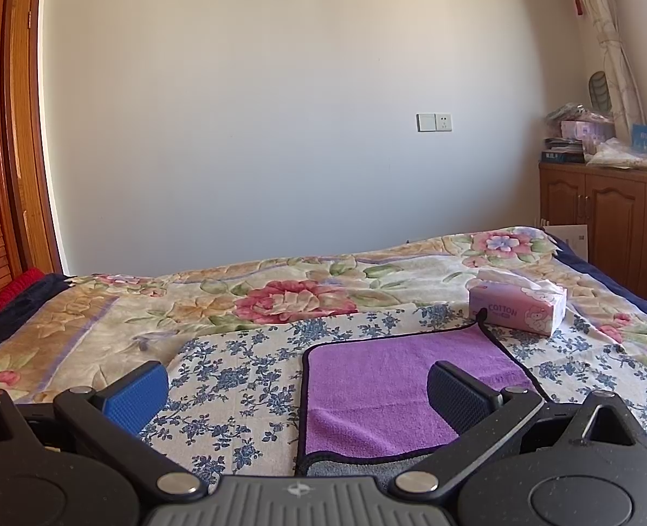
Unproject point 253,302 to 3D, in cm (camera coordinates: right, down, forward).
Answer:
(-15.8, 8.9, 90.6)

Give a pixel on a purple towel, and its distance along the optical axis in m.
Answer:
[383,384], 0.491 m

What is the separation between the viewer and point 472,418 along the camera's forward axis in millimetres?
106

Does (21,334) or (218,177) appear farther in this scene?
(218,177)

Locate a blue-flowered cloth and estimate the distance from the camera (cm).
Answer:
(237, 384), 52.5 cm

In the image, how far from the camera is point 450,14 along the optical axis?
1.665 m

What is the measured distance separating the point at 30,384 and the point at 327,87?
1.659m

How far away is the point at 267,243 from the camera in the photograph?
6.227ft

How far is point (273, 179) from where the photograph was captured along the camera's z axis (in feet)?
5.989

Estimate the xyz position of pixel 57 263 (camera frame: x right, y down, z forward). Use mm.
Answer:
(-1358, -5, 1747)

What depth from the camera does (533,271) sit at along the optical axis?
92.0 cm

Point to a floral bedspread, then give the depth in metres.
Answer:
[91,324], 0.738 metres

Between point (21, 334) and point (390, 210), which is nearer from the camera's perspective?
point (21, 334)

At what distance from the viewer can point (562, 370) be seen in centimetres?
46.1

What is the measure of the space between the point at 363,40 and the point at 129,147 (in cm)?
122.3

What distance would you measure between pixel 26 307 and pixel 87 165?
1258 mm

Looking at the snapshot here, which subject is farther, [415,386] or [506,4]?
[506,4]

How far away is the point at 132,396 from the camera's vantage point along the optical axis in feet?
0.359

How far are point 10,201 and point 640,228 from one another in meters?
2.045

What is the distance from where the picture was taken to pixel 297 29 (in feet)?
5.407

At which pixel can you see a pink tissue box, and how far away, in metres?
[516,308], 0.592 metres
